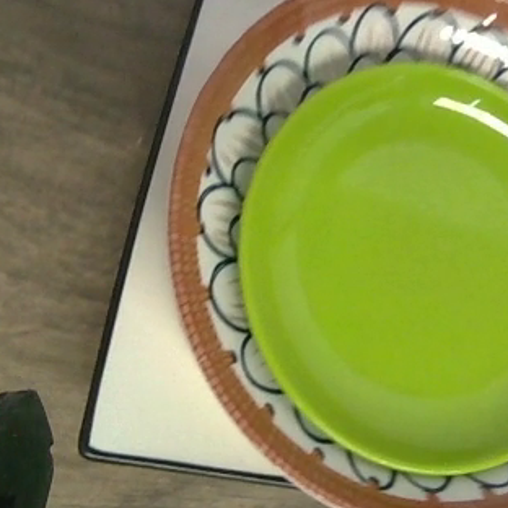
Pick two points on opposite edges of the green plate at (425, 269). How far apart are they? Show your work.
Physical span: about 14.9 cm
Edge pixels: (425, 64), (425, 472)
Span in pixels = 472 - 64 = 408 px
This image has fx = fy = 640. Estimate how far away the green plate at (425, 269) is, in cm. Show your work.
Distance = focal length * physical span / span in pixels = 640 * 14.9 / 408 = 23.4 cm
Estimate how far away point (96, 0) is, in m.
0.266
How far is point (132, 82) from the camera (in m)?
0.263
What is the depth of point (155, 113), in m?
0.263
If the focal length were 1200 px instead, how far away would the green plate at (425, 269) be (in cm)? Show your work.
Distance = focal length * physical span / span in pixels = 1200 * 14.9 / 408 = 43.8 cm
